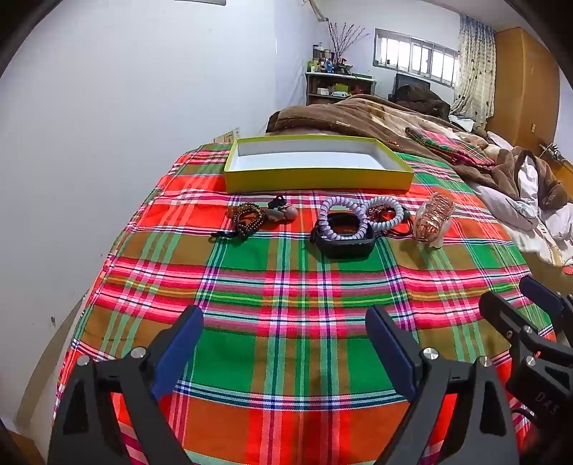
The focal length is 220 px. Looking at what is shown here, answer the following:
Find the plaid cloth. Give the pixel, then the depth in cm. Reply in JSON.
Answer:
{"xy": [279, 286], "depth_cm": 18.2}

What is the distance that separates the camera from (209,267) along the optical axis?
0.20 meters

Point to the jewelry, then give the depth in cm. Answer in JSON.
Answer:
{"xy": [344, 222], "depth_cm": 23.0}

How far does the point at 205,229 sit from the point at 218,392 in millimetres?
170

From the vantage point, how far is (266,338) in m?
0.14

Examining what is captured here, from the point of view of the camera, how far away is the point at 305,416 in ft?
0.34

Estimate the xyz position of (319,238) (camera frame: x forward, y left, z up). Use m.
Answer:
(0.202, -0.034, 0.007)

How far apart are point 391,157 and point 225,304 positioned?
35.7 cm

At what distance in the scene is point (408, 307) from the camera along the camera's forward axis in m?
0.16

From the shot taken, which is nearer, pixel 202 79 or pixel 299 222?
pixel 299 222

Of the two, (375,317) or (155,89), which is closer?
(375,317)

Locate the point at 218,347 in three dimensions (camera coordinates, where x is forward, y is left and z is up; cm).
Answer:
(13.9, 4.6, -7.1)

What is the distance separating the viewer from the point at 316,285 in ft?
0.60

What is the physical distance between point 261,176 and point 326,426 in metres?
0.27

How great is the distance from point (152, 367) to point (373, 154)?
45.9 cm

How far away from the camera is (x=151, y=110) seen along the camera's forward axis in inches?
26.61

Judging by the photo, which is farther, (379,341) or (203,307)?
(203,307)

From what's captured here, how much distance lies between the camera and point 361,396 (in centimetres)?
11.2

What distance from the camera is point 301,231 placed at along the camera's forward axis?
23.2 cm

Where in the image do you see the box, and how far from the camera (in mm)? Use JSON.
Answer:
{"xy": [315, 177], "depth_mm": 276}
